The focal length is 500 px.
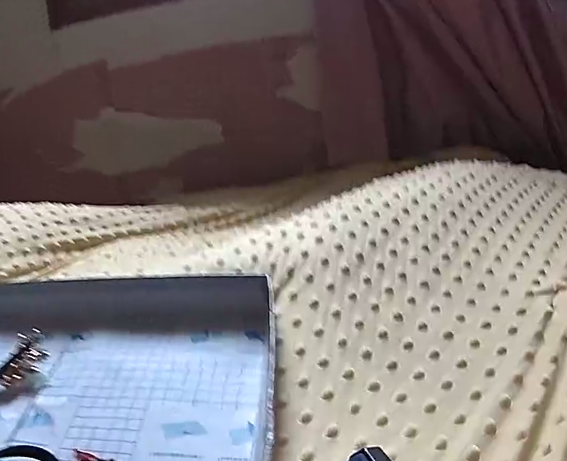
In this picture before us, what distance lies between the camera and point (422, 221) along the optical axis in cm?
46.4

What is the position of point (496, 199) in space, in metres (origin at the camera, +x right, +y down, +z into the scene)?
(0.234, -0.040, 0.502)

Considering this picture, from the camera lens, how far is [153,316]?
15.46 inches

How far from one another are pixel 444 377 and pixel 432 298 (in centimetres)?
8.5

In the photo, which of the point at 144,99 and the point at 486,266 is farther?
the point at 144,99

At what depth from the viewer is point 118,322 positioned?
39.1 centimetres

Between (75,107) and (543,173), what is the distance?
1027 millimetres

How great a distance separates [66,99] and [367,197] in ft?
2.98

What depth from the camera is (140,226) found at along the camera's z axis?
28.00 inches

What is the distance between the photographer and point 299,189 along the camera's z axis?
3.096 feet

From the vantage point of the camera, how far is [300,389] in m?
0.31

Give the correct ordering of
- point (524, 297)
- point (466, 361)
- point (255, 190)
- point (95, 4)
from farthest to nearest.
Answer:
point (95, 4), point (255, 190), point (524, 297), point (466, 361)

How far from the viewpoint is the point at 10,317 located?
0.40 m

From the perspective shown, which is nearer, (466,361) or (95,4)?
(466,361)

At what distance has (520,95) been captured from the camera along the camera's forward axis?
0.93 metres

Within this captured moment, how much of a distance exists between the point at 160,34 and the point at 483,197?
856 millimetres

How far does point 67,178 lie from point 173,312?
36.55 inches

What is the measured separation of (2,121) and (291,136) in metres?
0.75

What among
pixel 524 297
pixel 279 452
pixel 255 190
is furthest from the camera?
pixel 255 190

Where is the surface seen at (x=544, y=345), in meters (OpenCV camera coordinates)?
(0.180, 0.065, 0.294)

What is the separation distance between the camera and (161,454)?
0.26 meters

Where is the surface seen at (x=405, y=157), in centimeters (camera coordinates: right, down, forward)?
(26.6, -15.8, 103.8)

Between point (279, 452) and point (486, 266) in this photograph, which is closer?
point (279, 452)
